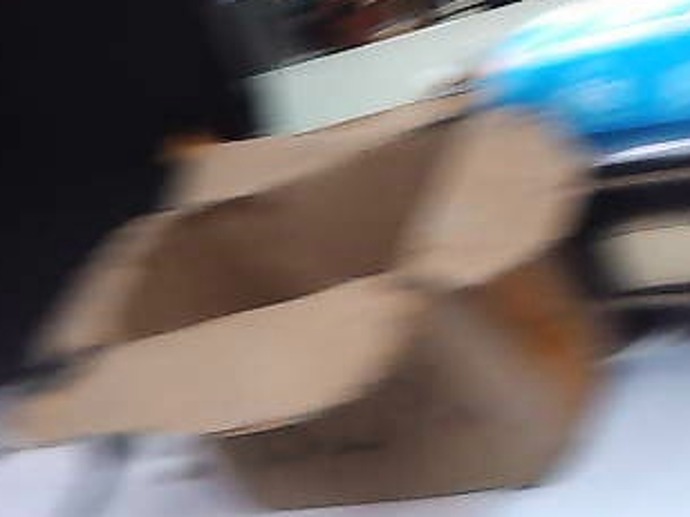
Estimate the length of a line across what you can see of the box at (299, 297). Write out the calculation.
Physical size: about 19.2 cm
Edges: (283, 137), (320, 504)
Size in the image = sqrt((320 - 283)^2 + (504 - 137)^2) = 369 px
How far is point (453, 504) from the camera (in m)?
0.480
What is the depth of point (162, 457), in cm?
64.4
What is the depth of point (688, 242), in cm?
49.4
